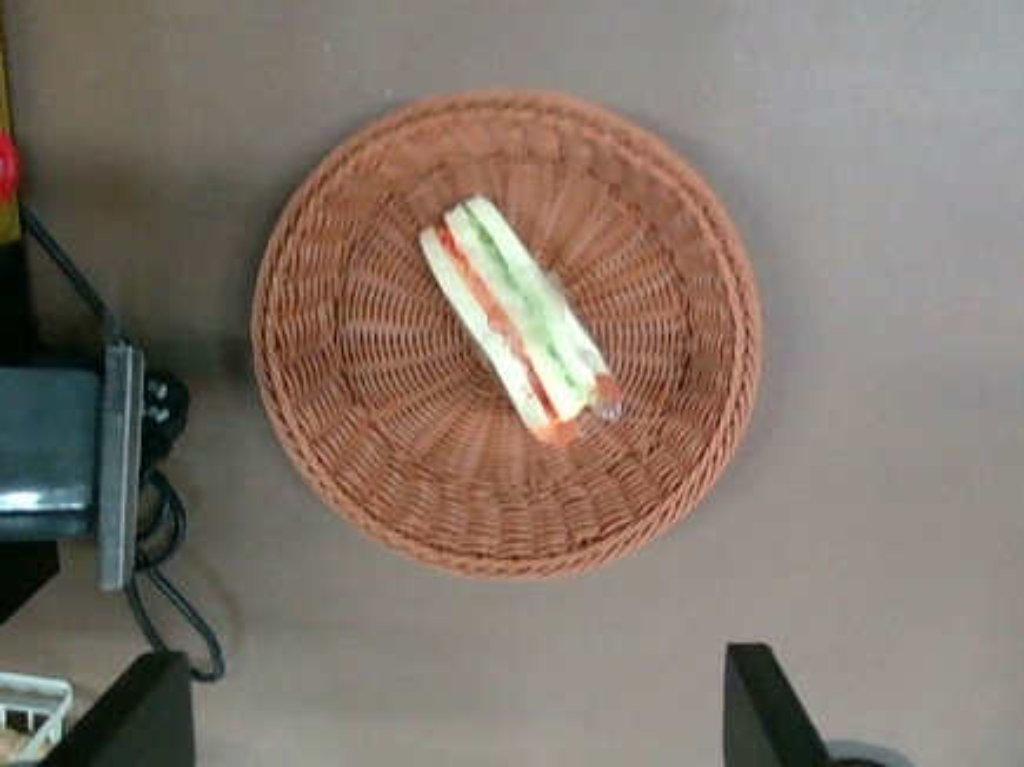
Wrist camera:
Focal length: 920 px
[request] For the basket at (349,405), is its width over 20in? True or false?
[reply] false
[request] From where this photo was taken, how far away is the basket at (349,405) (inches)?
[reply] 22.7
